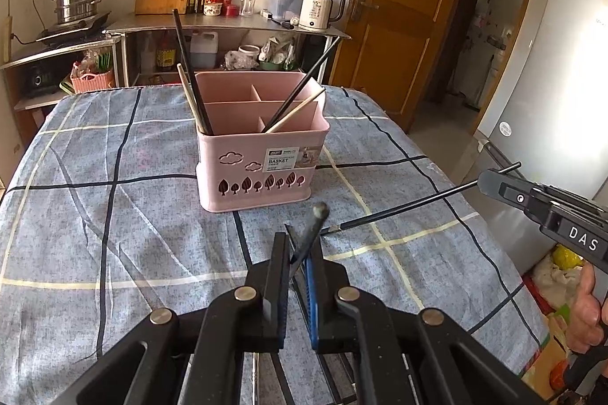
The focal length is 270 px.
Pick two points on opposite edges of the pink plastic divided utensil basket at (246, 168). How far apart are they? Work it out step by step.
Actual size ≈ 17.2 cm
Edges: (262, 71), (262, 205)
Size in pixels = 205 − 71 = 134 px
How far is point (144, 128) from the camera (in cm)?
41.6
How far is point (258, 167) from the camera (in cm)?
30.6
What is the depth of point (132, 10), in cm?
116.6
